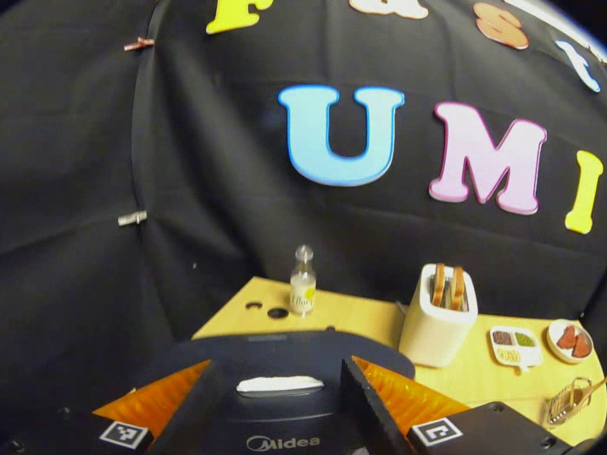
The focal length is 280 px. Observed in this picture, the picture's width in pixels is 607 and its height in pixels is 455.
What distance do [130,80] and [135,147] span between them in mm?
285

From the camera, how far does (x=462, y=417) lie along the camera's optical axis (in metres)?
0.061

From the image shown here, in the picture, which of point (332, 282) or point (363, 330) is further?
point (332, 282)

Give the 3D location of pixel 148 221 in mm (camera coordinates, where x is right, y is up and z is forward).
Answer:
(-522, 32, 813)

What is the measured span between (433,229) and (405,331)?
0.322m

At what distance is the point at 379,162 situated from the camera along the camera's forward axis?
2.203 ft

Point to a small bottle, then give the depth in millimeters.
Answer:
(302, 281), 632 millimeters

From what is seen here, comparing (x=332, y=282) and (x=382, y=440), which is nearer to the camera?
(x=382, y=440)

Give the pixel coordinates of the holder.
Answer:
(568,400)

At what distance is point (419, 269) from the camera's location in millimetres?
712

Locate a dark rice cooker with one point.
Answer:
(284,442)

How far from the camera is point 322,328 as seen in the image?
602 millimetres

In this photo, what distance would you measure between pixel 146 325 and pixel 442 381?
0.966 meters

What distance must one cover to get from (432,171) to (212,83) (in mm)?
711

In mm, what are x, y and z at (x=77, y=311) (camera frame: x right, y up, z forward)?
(-654, -265, 546)

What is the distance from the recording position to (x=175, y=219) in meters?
0.831

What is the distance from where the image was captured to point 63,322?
1.598ft

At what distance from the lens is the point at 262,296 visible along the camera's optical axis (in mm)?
737

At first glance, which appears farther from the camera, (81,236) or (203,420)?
(81,236)

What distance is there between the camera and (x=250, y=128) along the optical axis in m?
0.742
